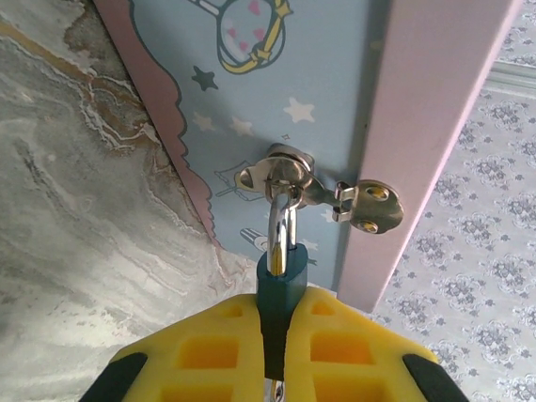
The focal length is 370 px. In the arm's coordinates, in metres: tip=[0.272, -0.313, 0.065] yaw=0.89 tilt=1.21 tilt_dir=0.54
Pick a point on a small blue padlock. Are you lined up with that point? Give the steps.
Small blue padlock: at (280, 289)
Spot straight below the gripper: (113, 252)
Gap right in the picture ≈ -0.002 m
Gap up in the picture ≈ 0.018 m, after correcting for the viewing angle (in raw pixels, the point is below the landing spot)
Picture right, in the arm's axes = (cos(yaw), sin(yaw)) = (cos(0.89), sin(0.89)) = (0.629, 0.777)
Picture up, in the arm's axes = (-sin(yaw), cos(yaw)) = (-0.777, 0.629)
Move = gap right × picture right + gap up × picture up = -0.002 × (0.629, 0.777) + 0.018 × (-0.777, 0.629) = (-0.015, 0.010) m
Goal = tip + move = (0.272, -0.313) + (-0.015, 0.010) = (0.257, -0.303) m
Distance to move = √((-0.015)² + 0.010²) = 0.018 m
Lined up (within 0.02 m)? 0.018 < 0.02, so yes
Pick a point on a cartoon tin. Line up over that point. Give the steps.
Cartoon tin: at (320, 64)
Spot straight below the gripper: (113, 252)
Gap right in the picture ≈ 0.020 m
Gap up in the picture ≈ 0.060 m
Picture right, in the arm's axes = (cos(yaw), sin(yaw)) = (cos(0.89), sin(0.89)) = (0.629, 0.777)
Picture up, in the arm's axes = (-sin(yaw), cos(yaw)) = (-0.777, 0.629)
Move = gap right × picture right + gap up × picture up = 0.020 × (0.629, 0.777) + 0.060 × (-0.777, 0.629) = (-0.034, 0.053) m
Goal = tip + move = (0.272, -0.313) + (-0.034, 0.053) = (0.238, -0.260) m
Distance to move = √((-0.034)² + 0.053²) = 0.063 m
Already lined up (within 0.02 m)? 0.063 ≥ 0.02, so no
